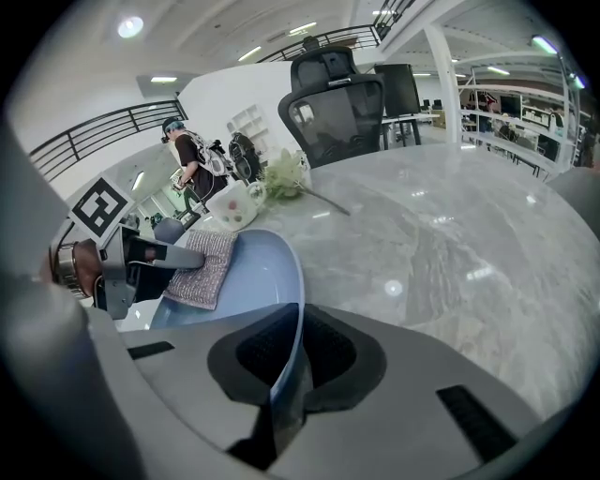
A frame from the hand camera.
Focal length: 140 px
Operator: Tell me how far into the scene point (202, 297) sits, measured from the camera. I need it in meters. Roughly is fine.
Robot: Point (202, 297) sits 0.16 m from the camera.
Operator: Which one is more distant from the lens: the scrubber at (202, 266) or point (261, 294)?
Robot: From the camera's viewpoint, the farther of the scrubber at (202, 266) and point (261, 294) is the scrubber at (202, 266).
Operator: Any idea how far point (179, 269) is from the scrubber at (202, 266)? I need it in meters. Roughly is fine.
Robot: Going straight from point (179, 269) to the scrubber at (202, 266) covers 0.04 m.
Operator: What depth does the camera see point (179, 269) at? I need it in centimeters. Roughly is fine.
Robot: The range from the camera to point (179, 269) is 17 cm.
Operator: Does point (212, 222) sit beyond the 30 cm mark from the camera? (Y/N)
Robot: Y
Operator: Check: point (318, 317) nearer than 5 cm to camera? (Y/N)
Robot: N
